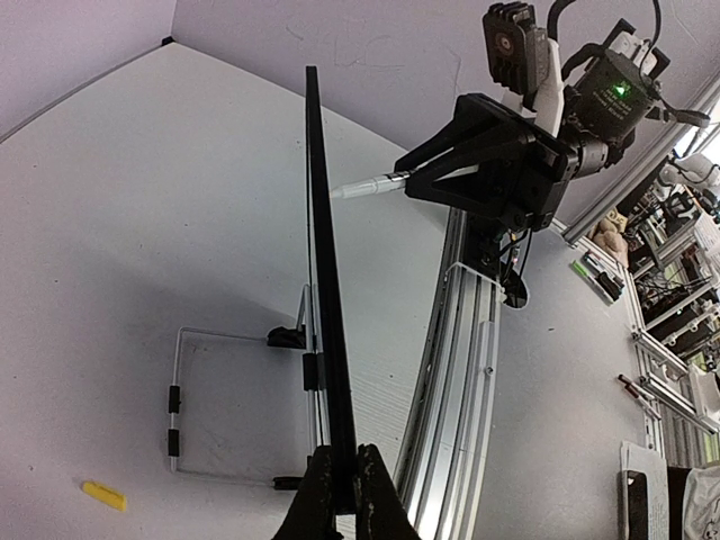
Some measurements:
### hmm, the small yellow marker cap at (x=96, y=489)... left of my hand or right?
left

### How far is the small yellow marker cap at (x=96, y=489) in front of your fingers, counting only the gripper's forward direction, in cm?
I'd say 7.4 cm.

